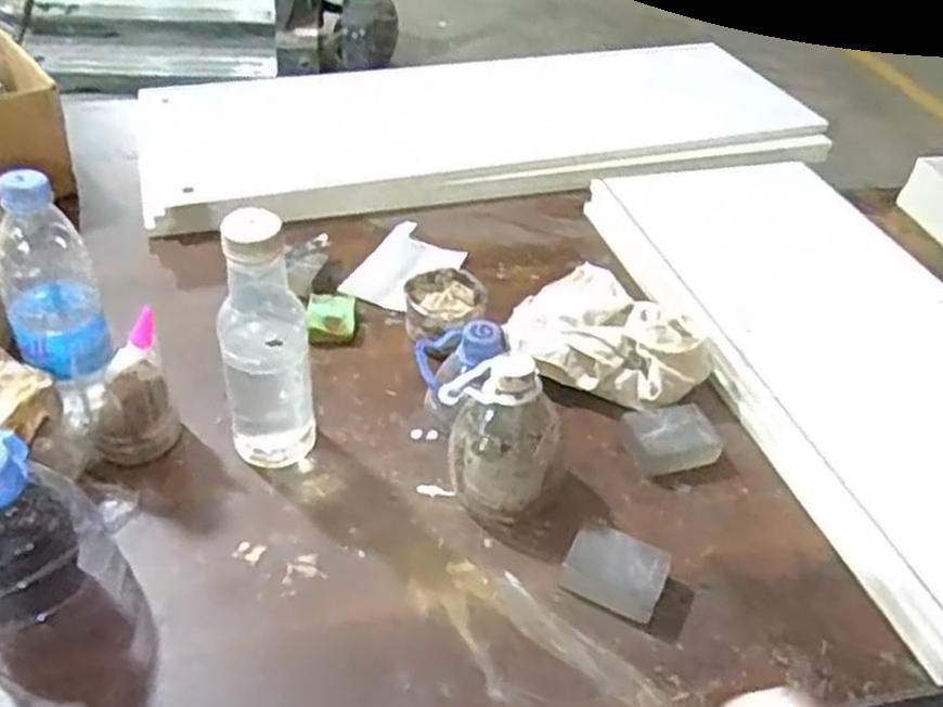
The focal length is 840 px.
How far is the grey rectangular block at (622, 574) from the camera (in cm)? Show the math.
Opposite edges: (568, 550), (662, 592)
Real size ≈ 7.4 cm
Size in the image = sqrt((662 - 568)^2 + (592 - 550)^2) = 103 px
Distance from the camera = focal length * real size / size in the image = 840 * 7.4 / 103 = 60.3 cm
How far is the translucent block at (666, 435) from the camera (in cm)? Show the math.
Opposite edges: (626, 448), (718, 433)
Real size ≈ 7.9 cm
Size in the image = sqrt((718 - 626)^2 + (448 - 433)^2) = 93 px
Distance from the camera = focal length * real size / size in the image = 840 * 7.9 / 93 = 71.4 cm
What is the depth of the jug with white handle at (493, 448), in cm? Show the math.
Opposite edges: (507, 352), (507, 524)
Real size ≈ 13.0 cm
Size in the image = 524 - 352 = 172 px
Distance from the camera = focal length * real size / size in the image = 840 * 13.0 / 172 = 63.5 cm
